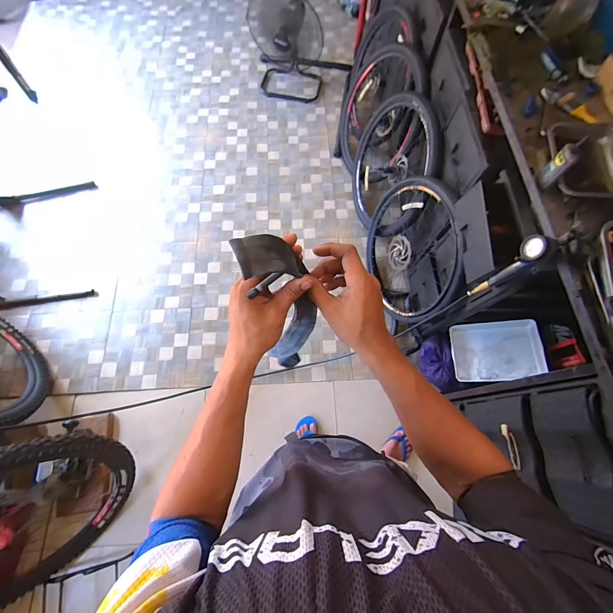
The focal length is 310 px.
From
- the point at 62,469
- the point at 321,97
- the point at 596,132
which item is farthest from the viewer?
the point at 321,97

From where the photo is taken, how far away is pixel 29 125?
69.82 inches

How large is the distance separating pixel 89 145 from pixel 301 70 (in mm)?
1510

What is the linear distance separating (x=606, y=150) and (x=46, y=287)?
2356 millimetres

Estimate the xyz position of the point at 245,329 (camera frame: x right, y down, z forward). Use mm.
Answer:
(-69, 26, 350)

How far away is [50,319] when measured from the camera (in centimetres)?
154.2

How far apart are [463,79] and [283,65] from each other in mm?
1542

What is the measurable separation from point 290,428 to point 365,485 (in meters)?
1.087

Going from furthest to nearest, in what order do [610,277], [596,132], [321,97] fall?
[321,97] → [596,132] → [610,277]

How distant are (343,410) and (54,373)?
4.512 feet

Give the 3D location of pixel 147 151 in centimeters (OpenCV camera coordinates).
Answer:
(-100.5, -97.7, 193.6)

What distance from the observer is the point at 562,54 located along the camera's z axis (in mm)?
963

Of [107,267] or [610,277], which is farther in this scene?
[107,267]

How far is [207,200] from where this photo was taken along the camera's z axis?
182.8 centimetres

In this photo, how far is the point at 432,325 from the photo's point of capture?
4.615ft

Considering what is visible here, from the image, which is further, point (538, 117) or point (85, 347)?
point (85, 347)

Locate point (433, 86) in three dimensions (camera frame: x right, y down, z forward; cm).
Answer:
(56.7, -98.0, 136.7)

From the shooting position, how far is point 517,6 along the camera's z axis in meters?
1.071

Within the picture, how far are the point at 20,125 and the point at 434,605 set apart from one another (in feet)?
8.597

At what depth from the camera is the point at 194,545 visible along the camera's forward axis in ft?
0.930

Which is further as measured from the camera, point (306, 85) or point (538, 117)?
point (306, 85)

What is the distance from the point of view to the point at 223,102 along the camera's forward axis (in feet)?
6.968

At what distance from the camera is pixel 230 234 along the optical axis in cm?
177.3
